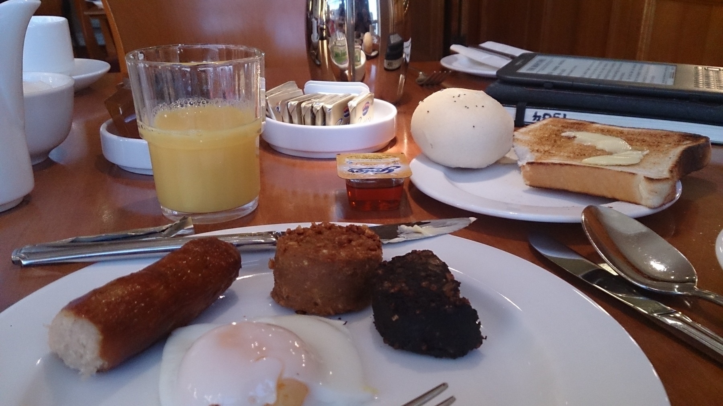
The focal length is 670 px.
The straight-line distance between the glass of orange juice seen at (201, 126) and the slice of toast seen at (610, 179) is 22.3 cm.
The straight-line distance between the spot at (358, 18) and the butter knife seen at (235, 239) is 25.3 cm.
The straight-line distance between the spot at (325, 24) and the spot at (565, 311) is 32.4 cm.
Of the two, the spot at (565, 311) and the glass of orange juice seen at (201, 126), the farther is the glass of orange juice seen at (201, 126).
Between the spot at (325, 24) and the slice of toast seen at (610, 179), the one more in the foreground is the slice of toast seen at (610, 179).
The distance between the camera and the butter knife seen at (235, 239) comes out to 31.8 cm.
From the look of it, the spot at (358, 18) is 50.7 cm from the camera.
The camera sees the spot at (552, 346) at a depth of 26.2 cm.
